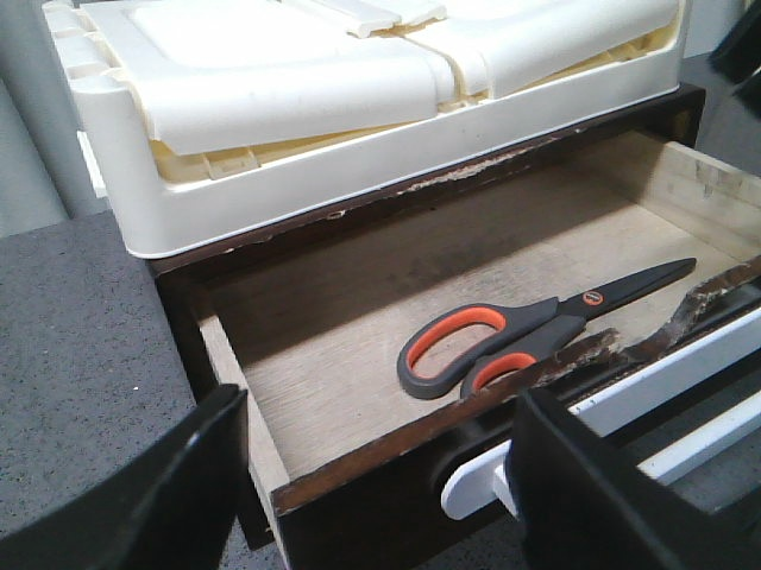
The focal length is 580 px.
the cream plastic crate at (x=239, y=115) in-plane gripper correction ... Left: 5.5 cm, then up: 4.4 cm
the scissors at (x=532, y=331) lateral side vs the fingertips ... Right
the drawer at (x=307, y=323) side relative to gripper (left/right) ... Left
